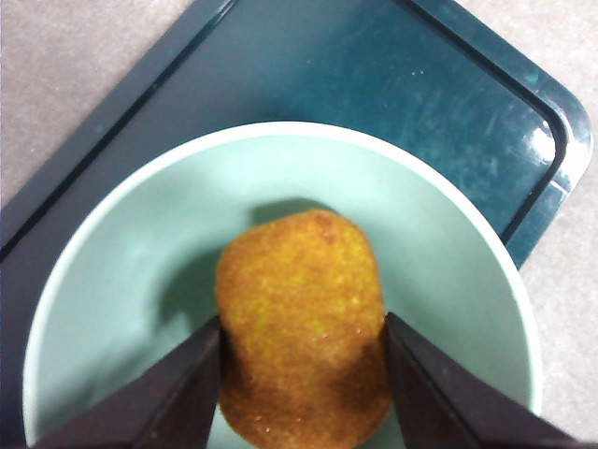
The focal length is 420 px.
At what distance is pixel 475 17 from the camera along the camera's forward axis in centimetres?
17.6

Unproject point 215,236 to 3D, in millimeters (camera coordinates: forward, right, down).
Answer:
(143, -31, 4)

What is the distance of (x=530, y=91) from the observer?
17.4cm

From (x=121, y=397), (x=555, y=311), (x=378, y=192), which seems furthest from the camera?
(x=555, y=311)

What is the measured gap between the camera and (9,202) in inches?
6.10

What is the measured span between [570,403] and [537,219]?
0.238ft

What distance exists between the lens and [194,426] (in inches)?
3.79

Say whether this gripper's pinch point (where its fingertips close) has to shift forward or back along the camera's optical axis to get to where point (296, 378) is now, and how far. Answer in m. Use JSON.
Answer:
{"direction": "back", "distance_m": 0.018}

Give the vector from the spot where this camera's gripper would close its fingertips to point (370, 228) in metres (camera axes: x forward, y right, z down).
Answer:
(0.015, 0.020, -0.029)

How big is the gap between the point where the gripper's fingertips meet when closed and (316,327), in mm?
19

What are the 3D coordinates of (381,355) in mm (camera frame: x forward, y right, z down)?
(110, 20, 34)

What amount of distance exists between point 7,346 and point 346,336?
123 millimetres

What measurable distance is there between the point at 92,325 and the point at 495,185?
0.15 m

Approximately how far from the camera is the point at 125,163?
16.1cm

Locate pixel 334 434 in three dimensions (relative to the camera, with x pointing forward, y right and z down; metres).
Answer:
(0.107, 0.007, 0.052)

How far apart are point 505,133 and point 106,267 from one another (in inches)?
6.13

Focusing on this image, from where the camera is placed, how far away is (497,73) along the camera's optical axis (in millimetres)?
177

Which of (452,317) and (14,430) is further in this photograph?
(14,430)

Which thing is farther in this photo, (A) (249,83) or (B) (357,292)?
(A) (249,83)

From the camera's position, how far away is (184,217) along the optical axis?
128mm

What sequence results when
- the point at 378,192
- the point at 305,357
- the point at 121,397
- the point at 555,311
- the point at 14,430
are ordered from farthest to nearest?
1. the point at 555,311
2. the point at 14,430
3. the point at 378,192
4. the point at 305,357
5. the point at 121,397

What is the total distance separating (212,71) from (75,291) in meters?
0.10

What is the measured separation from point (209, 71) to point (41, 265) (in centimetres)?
9.6

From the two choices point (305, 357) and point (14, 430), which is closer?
point (305, 357)

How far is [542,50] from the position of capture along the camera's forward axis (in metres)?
0.18

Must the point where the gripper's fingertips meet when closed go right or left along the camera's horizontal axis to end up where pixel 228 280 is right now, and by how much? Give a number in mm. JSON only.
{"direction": "left", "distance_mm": 22}

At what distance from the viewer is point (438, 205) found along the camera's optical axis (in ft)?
0.38
